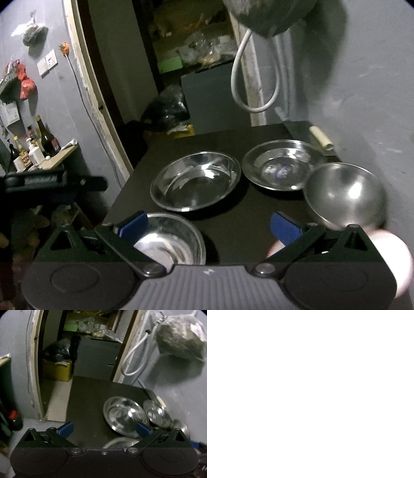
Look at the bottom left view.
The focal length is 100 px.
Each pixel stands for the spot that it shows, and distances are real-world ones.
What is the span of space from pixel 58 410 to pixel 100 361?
0.806m

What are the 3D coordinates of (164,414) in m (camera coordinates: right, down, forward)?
(0.270, 0.073, 0.375)

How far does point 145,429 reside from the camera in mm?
109

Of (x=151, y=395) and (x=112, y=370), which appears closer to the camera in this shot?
(x=151, y=395)

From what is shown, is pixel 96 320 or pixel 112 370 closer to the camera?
pixel 112 370

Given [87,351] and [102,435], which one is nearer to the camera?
[102,435]

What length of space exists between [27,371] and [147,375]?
94.4cm

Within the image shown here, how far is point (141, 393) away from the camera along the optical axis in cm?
46.9

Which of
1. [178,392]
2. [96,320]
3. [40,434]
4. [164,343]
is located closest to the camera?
[40,434]

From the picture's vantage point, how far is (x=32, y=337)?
1.435 ft

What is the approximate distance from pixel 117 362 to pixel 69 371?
1.034 meters

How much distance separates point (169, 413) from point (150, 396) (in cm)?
14.8

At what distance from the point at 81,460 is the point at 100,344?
1.086 metres

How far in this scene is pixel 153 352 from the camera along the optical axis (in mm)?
568

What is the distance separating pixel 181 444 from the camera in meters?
0.054

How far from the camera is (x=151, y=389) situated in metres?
0.594

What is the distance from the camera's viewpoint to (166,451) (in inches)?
1.88

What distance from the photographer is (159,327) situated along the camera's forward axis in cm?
29.3

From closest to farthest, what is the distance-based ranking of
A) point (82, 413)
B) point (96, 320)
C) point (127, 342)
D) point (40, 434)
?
1. point (40, 434)
2. point (82, 413)
3. point (127, 342)
4. point (96, 320)

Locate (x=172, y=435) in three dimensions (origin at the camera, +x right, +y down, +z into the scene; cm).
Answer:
(6.6, 3.6, 7.3)

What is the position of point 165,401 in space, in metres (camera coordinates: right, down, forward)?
(0.342, 0.019, 0.475)

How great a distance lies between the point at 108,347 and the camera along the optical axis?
0.972 metres

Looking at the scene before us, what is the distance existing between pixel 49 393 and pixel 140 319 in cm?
146.7
